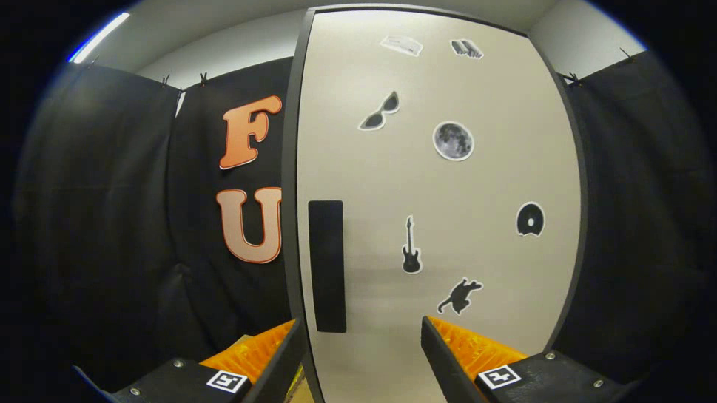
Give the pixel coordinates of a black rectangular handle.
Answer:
(326, 265)

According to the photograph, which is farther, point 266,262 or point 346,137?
point 266,262

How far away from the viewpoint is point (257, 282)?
0.791m

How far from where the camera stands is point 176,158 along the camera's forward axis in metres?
0.819

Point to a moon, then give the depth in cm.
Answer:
[453,140], 25.1 cm

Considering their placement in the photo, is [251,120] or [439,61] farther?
[251,120]

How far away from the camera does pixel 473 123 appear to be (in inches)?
9.82

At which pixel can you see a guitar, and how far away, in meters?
[408,251], 0.252 meters

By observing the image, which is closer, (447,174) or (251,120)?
(447,174)

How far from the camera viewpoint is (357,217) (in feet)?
0.840

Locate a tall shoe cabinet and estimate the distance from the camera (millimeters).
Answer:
(442, 191), 251 millimeters

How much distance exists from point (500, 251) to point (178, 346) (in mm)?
1178

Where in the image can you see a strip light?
[98, 38]

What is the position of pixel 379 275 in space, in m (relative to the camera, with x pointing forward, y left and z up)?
(0.253, -0.024, -0.092)

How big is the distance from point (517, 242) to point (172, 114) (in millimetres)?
1349

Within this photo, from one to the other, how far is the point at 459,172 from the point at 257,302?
0.869 m

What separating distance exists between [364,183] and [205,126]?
936 mm

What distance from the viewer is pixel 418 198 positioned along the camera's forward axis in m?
0.253

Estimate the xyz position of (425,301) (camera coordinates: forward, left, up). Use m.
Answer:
(0.249, -0.077, -0.130)

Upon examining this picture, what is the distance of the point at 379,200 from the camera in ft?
0.838

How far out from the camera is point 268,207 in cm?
79.6

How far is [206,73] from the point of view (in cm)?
87.0
